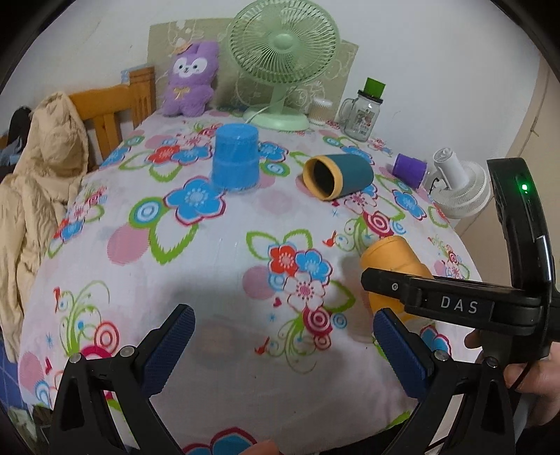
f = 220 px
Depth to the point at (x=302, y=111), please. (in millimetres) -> 572 millimetres from the camera.
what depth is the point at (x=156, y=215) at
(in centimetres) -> It's 22.9 centimetres away.
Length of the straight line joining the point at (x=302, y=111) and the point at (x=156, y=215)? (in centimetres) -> About 55.3 centimetres apart.
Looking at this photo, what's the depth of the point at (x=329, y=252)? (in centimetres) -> The point at (x=329, y=252) sits about 24.4 centimetres away.
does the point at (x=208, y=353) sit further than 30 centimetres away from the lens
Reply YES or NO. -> NO
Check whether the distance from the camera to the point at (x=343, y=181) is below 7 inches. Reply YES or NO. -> NO
